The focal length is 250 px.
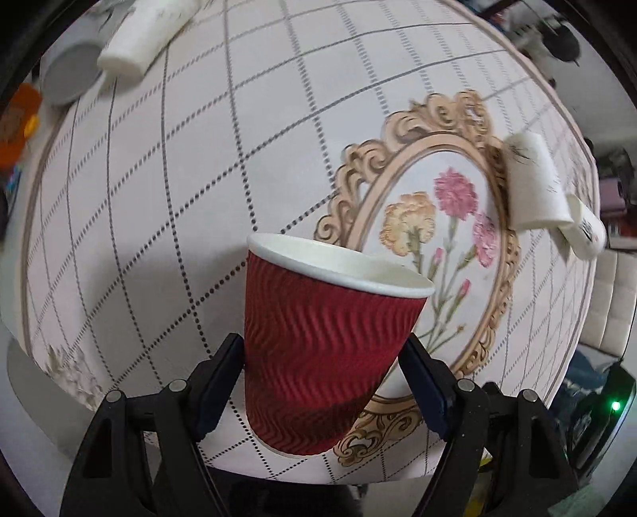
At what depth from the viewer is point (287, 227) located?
0.530 ft

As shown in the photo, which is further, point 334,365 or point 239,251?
point 239,251

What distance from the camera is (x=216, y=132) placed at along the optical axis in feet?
0.47

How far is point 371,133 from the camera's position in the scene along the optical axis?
0.537 ft

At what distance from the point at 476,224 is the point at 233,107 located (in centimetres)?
22.6

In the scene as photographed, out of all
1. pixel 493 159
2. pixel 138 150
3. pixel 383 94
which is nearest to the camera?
pixel 138 150

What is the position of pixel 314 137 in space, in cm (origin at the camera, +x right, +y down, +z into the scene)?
(-0.4, -9.5, 15.7)

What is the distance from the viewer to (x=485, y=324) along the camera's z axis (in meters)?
0.20

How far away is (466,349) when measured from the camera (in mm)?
202

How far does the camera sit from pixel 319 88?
153 millimetres

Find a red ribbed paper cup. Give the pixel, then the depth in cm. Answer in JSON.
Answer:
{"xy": [318, 341], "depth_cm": 8.3}

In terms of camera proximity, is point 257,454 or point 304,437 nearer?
point 304,437

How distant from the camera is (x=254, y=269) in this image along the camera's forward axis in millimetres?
92

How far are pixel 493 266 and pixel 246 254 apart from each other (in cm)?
22.3

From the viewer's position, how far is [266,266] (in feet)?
0.28

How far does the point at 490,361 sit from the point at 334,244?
0.22 meters

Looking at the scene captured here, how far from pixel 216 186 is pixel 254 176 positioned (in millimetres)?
27

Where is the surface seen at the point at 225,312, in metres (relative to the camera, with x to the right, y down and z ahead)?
(-0.066, 0.030, 0.160)

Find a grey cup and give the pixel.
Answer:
(67, 75)
